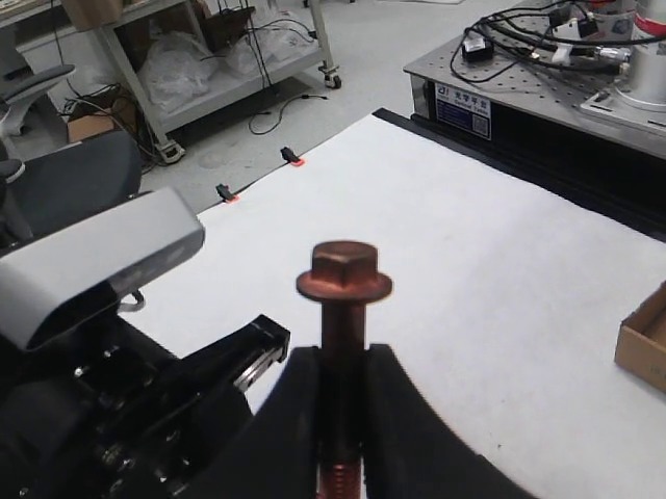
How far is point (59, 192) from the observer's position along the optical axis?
4.995ft

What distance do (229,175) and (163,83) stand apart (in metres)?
0.582

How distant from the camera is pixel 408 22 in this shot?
9.330 feet

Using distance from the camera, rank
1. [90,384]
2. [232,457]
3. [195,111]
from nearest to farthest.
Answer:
[232,457], [90,384], [195,111]

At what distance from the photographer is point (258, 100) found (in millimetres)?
2563

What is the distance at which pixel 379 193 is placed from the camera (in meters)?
0.721

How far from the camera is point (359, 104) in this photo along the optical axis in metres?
2.292

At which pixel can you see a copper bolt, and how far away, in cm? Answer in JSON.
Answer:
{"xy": [343, 281], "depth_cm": 9.5}

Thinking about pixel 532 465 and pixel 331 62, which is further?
pixel 331 62

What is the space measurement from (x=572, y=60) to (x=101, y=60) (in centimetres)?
228.3

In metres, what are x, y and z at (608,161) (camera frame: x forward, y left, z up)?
(0.633, -0.331, 0.079)

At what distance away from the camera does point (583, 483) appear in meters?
0.397

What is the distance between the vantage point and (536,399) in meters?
0.455

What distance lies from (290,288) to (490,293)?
0.233m

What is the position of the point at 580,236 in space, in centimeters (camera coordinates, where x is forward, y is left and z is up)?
(58.1, -27.3, -1.2)

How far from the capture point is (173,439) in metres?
0.197

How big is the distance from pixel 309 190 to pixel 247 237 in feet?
0.392

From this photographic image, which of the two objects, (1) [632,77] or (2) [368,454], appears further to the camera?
(1) [632,77]
